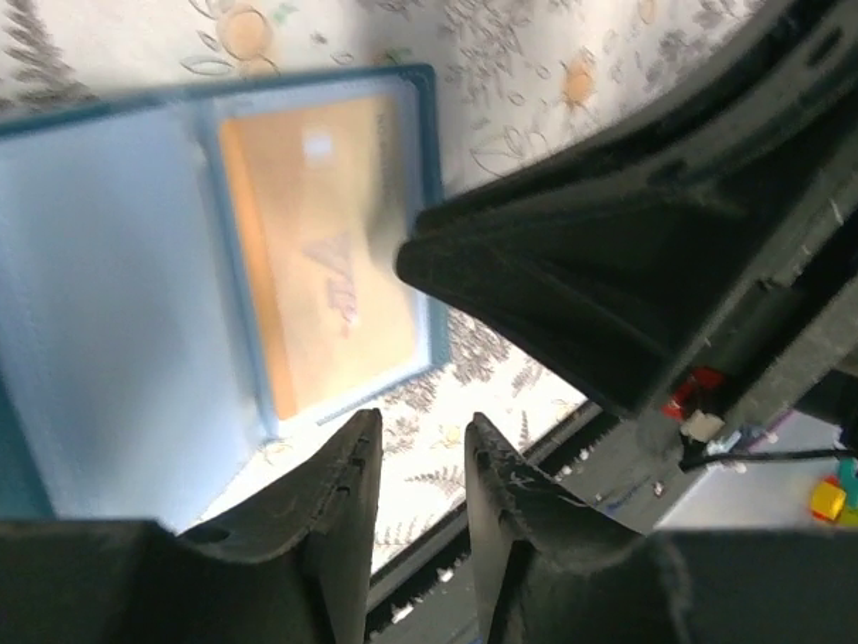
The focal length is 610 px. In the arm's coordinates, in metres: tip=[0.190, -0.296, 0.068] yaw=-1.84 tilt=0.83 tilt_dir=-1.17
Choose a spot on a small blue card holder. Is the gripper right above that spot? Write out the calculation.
Small blue card holder: at (31, 248)
Where the gripper would land: (315, 359)
Offset right in the picture ≈ -0.067 m
Offset up in the picture ≈ 0.046 m
Picture right, in the arm's axes = (cos(yaw), sin(yaw)) = (cos(-1.84), sin(-1.84)) = (-0.266, -0.964)
Picture up, in the arm's axes = (-sin(yaw), cos(yaw)) = (0.964, -0.266)
Move = offset right × picture right + offset up × picture up = -0.067 × (-0.266, -0.964) + 0.046 × (0.964, -0.266) = (0.062, 0.052) m
New position = tip + move = (0.190, -0.296) + (0.062, 0.052) = (0.252, -0.244) m
Length of the move = √(0.062² + 0.052²) = 0.081 m
Lined up (within 0.02 m)? 0.081 ≥ 0.02, so no
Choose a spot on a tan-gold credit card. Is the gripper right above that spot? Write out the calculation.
Tan-gold credit card: at (315, 163)
Where the gripper would land: (315, 359)
Offset right in the picture ≈ 0.004 m
Offset up in the picture ≈ 0.057 m
Picture right, in the arm's axes = (cos(yaw), sin(yaw)) = (cos(-1.84), sin(-1.84)) = (-0.266, -0.964)
Picture up, in the arm's axes = (-sin(yaw), cos(yaw)) = (0.964, -0.266)
Move = offset right × picture right + offset up × picture up = 0.004 × (-0.266, -0.964) + 0.057 × (0.964, -0.266) = (0.054, -0.019) m
New position = tip + move = (0.190, -0.296) + (0.054, -0.019) = (0.244, -0.315) m
Length of the move = √(0.054² + (-0.019)²) = 0.057 m
Lined up (within 0.02 m)? 0.057 ≥ 0.02, so no
